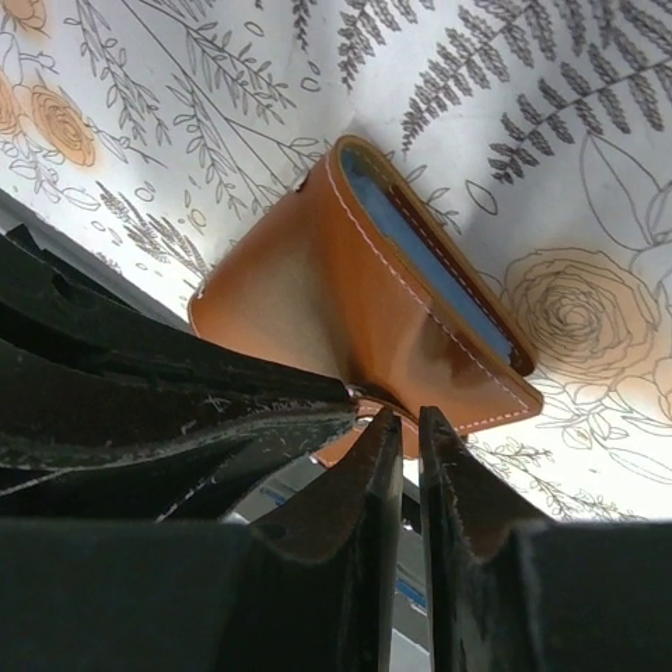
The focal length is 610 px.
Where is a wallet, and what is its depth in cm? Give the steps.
Location: (343, 294)
Opposite edges: (263, 217), (473, 431)
Size in pixels = sqrt((473 - 263)^2 + (431 - 217)^2) = 300 px
Real size ≈ 7.8 cm
Depth = focal length * real size / size in pixels = 610 * 7.8 / 300 = 15.9 cm
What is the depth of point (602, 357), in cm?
14.3
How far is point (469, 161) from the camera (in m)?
0.127
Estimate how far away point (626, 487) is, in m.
0.170
